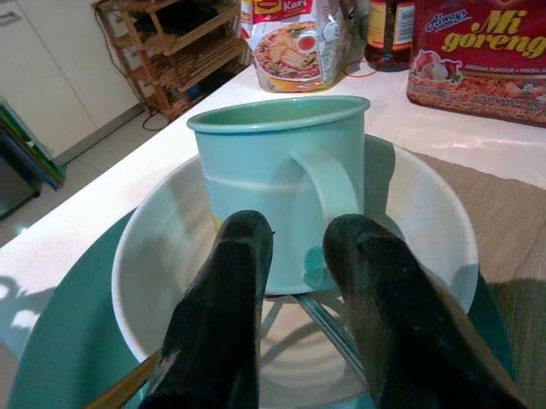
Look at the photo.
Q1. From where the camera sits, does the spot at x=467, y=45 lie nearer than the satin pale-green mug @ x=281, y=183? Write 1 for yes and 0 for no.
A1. 0

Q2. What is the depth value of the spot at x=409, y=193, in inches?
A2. It's about 6.9 in away.

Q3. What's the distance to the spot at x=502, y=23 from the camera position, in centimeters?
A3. Its depth is about 24.8 cm.

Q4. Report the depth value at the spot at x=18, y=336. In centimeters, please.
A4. The depth is 22.5 cm.

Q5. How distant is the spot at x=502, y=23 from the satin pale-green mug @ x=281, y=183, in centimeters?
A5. About 22.9 cm.

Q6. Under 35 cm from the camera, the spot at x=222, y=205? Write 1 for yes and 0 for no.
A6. 1

